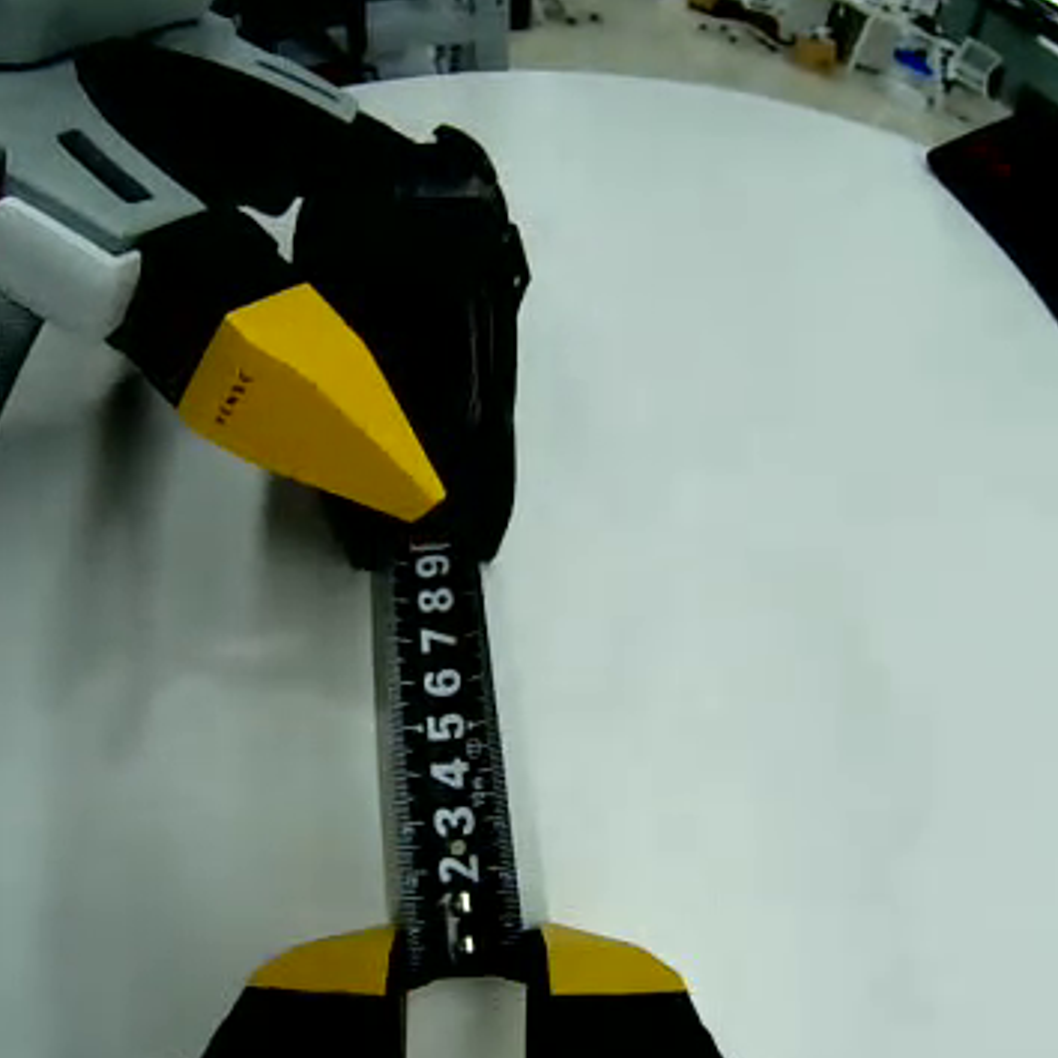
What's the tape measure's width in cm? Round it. 2
